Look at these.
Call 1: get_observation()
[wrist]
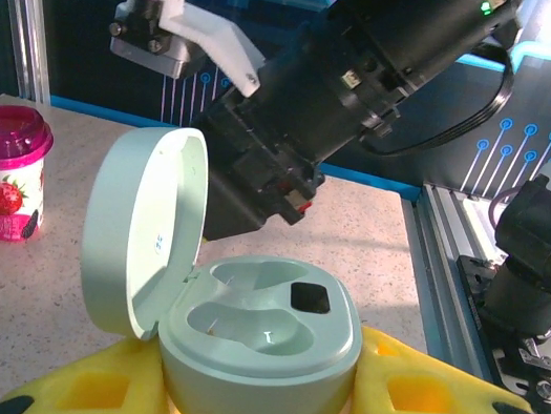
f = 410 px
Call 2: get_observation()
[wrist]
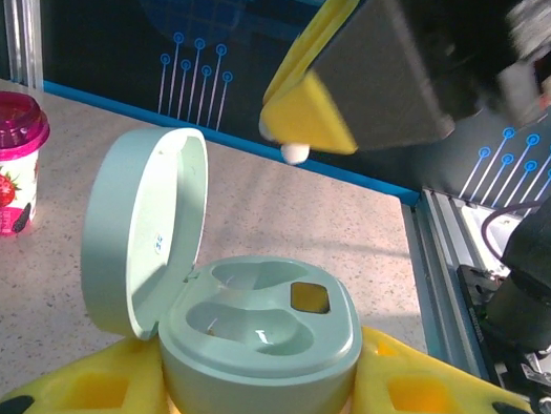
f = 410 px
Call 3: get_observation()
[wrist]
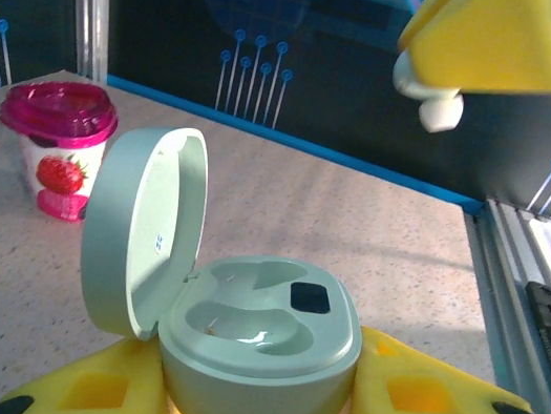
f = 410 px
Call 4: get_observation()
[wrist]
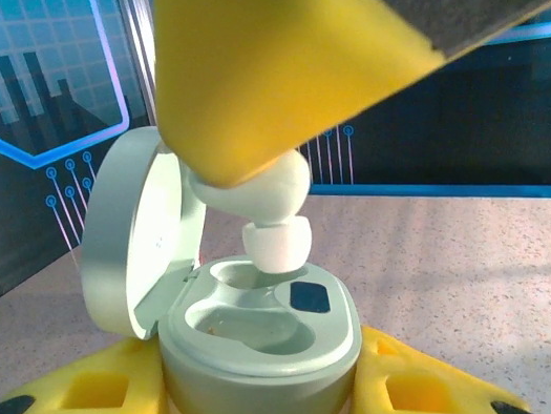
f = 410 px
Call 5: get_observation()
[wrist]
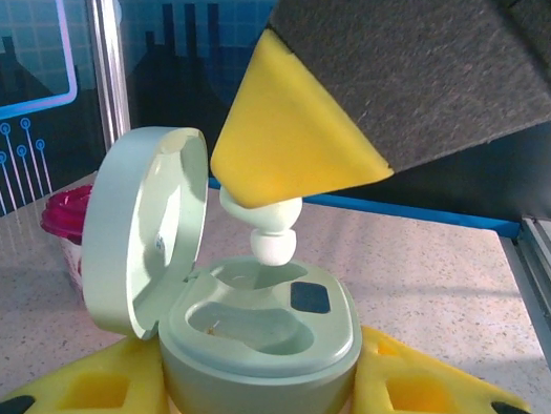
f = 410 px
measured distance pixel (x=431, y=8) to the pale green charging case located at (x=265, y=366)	2.4 inches.
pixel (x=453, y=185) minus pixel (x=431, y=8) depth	23.5 inches.
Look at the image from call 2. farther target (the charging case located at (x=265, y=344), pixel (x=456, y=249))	Pixel (x=456, y=249).
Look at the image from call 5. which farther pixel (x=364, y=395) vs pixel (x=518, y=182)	Pixel (x=518, y=182).
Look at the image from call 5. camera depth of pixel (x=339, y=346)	2.8 inches.
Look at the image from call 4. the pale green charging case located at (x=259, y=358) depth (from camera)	2.6 inches.
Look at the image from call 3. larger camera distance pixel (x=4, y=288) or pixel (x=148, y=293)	Pixel (x=4, y=288).
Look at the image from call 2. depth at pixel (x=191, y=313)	3.1 inches.
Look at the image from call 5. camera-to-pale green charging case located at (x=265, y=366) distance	2.5 inches.
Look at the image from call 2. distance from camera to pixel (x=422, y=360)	2.9 inches.
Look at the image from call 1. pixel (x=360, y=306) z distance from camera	16.1 inches.
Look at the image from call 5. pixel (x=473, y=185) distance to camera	25.7 inches.
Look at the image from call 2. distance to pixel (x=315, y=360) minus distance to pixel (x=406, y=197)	-24.9 inches.
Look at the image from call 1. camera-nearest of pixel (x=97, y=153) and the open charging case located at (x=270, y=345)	The open charging case located at (x=270, y=345).
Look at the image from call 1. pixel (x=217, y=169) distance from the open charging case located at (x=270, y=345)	5.3 inches.
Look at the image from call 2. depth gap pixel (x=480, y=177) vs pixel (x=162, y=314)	23.3 inches.
